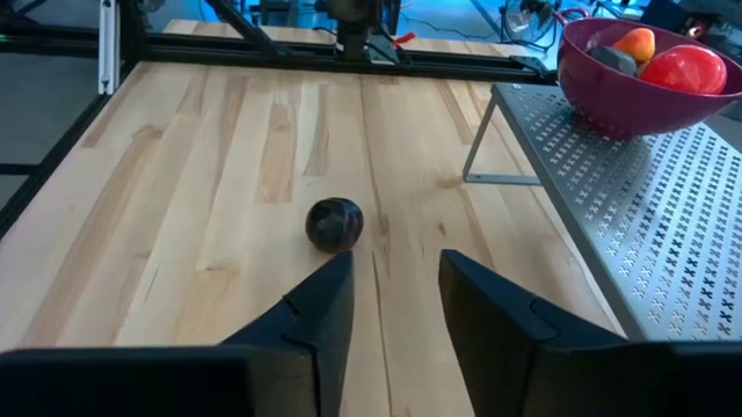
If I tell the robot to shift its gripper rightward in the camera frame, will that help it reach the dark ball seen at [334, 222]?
no
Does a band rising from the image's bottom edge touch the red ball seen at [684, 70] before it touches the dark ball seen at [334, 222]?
no
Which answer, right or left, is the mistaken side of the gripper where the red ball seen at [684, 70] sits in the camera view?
left
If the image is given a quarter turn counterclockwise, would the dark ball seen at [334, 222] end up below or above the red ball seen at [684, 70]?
below
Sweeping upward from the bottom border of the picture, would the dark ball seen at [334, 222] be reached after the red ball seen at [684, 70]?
no
